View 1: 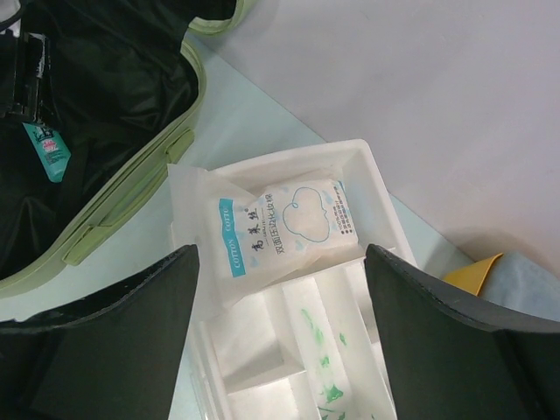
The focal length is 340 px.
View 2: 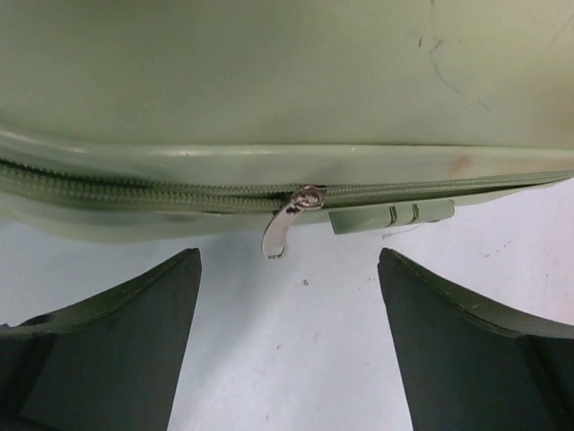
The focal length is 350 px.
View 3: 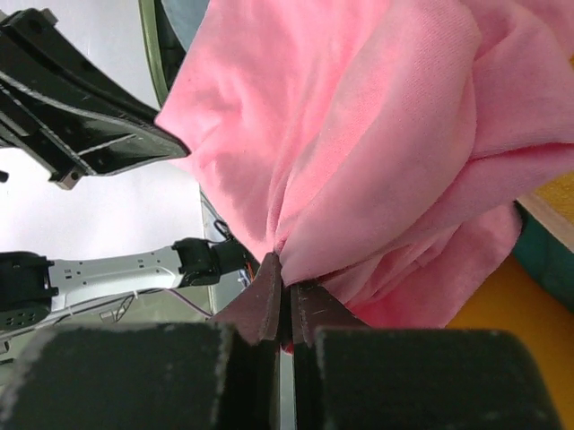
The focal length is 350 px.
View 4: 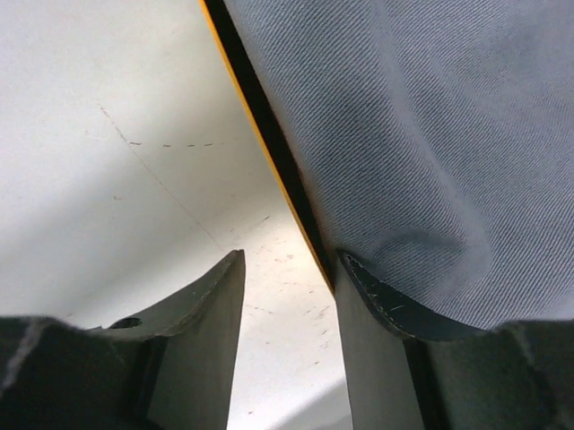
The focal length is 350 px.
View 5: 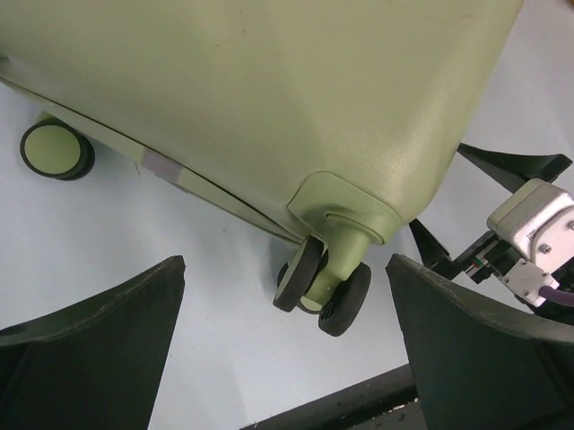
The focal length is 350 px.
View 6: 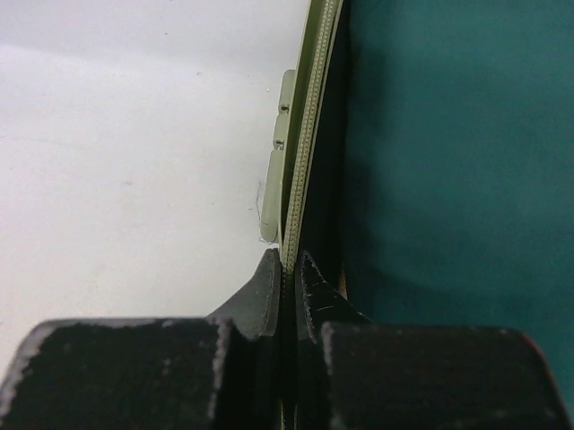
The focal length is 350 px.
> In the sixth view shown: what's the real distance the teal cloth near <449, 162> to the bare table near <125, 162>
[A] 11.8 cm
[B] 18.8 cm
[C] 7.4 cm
B
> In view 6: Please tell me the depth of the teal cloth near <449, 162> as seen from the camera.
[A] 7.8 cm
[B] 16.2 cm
B
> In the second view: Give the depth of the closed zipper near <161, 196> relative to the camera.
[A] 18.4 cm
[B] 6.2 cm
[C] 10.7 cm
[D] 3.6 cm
C
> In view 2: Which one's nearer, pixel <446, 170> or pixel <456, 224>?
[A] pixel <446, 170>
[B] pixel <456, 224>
A
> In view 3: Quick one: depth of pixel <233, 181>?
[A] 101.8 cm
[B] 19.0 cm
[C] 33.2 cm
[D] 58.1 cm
B
